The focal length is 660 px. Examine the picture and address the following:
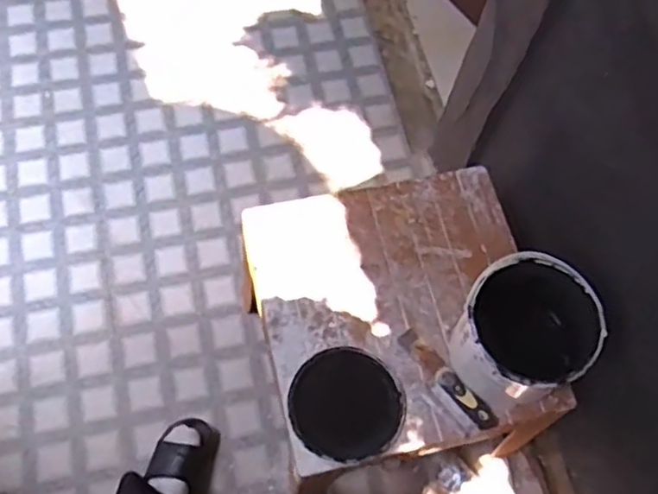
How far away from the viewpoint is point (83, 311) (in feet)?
5.12

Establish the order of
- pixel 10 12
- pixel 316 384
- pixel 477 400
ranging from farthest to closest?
pixel 10 12, pixel 316 384, pixel 477 400

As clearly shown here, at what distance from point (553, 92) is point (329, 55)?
93.1cm

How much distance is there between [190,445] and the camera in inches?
54.42

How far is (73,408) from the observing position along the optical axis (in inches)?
57.86

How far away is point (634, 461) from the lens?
3.713 ft

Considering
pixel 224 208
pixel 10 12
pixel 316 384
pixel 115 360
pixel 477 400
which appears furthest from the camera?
pixel 10 12

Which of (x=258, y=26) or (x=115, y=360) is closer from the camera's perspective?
(x=115, y=360)

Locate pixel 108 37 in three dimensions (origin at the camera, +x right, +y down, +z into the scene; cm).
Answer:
(-64.0, -60.7, 192.3)

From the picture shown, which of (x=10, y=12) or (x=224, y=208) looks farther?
(x=10, y=12)

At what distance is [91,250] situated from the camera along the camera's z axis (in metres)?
1.62

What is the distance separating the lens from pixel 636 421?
111.1cm

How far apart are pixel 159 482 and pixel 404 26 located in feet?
4.68

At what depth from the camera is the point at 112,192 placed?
1.70m

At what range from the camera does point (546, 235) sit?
3.957ft

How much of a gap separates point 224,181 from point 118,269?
347 millimetres

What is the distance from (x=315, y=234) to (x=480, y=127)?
1.651 feet

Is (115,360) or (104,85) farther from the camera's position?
(104,85)

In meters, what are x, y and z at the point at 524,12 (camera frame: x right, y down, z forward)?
(0.336, -0.402, 1.138)

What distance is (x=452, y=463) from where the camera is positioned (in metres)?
1.45

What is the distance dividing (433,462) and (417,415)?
452 millimetres

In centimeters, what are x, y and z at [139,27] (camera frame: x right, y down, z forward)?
(-55.4, -64.3, 194.0)

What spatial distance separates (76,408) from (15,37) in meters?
1.10
